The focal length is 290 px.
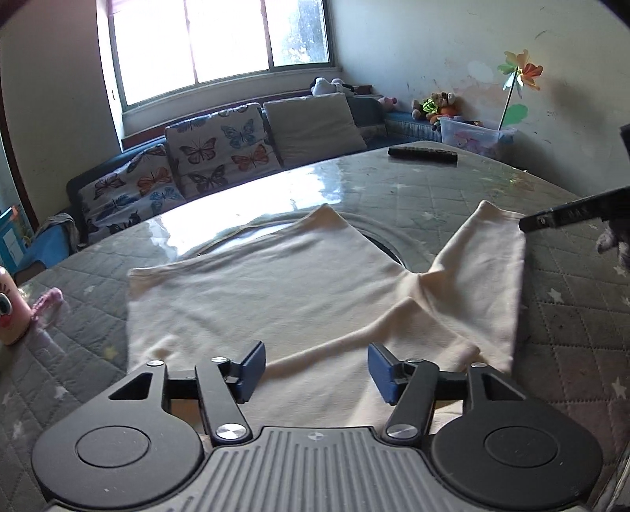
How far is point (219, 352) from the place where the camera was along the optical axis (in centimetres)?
23.1

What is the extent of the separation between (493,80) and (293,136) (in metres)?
1.354

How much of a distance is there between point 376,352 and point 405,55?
2451 mm

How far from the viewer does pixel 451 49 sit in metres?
1.360

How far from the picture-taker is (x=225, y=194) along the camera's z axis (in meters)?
0.535

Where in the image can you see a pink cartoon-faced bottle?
[10,307]

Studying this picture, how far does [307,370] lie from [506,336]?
163 millimetres

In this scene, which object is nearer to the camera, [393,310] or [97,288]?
[393,310]

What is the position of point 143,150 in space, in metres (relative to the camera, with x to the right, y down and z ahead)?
(-1.054, -0.760, 1.416)

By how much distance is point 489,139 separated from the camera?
49.82 inches

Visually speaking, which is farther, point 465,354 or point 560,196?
point 560,196

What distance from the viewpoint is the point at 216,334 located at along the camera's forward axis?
0.815 feet

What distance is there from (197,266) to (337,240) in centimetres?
17.5

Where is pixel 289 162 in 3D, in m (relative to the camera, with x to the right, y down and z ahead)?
(-0.181, -0.730, 1.767)

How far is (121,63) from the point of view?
155.6cm

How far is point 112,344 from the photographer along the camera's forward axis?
0.807 ft

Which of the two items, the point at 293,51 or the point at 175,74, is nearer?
the point at 175,74

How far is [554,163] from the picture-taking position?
3.681 ft
